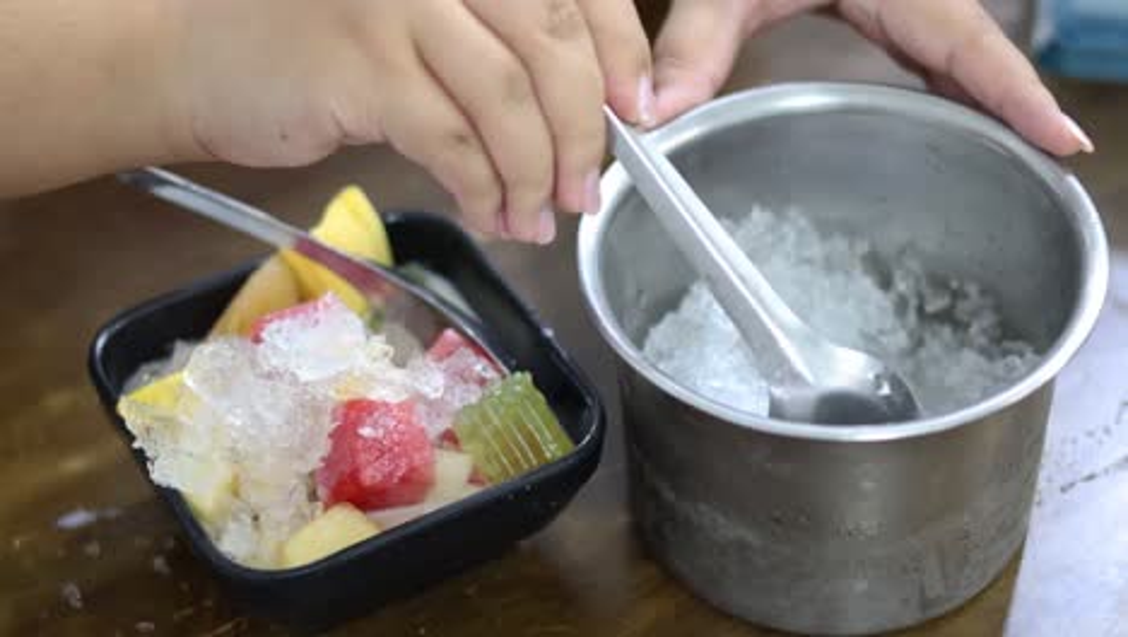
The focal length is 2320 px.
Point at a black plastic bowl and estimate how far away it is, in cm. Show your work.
Location: (408, 541)
Endpoints: (114, 421), (596, 454)
Size in the image = √((596 - 114)² + (454 - 421)²) = 483 px
Real size ≈ 12.1 cm
Depth = focal length · real size / size in the image = 2320 · 12.1 / 483 = 58.1 cm
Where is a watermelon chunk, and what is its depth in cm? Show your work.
Location: (377, 457)
Endpoints: (321, 500), (418, 421)
Size in the image = √((418 - 321)² + (500 - 421)²) = 125 px
Real size ≈ 3.1 cm
Depth = focal length · real size / size in the image = 2320 · 3.1 / 125 = 57.5 cm
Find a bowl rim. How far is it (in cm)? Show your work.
Location: (890, 107)
Endpoints: (582, 232), (1107, 252)
Size in the image = √((1107 - 582)² + (252 - 232)²) = 525 px
Real size ≈ 13.7 cm
Depth = focal length · real size / size in the image = 2320 · 13.7 / 525 = 60.5 cm
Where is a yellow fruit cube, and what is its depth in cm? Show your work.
Location: (345, 237)
Endpoints: (316, 297), (367, 199)
Size in the image = √((367 - 316)² + (297 - 199)²) = 110 px
Real size ≈ 3.1 cm
Depth = focal length · real size / size in the image = 2320 · 3.1 / 110 = 65.4 cm
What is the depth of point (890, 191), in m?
0.63
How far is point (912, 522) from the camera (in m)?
0.55
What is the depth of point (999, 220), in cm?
61.4
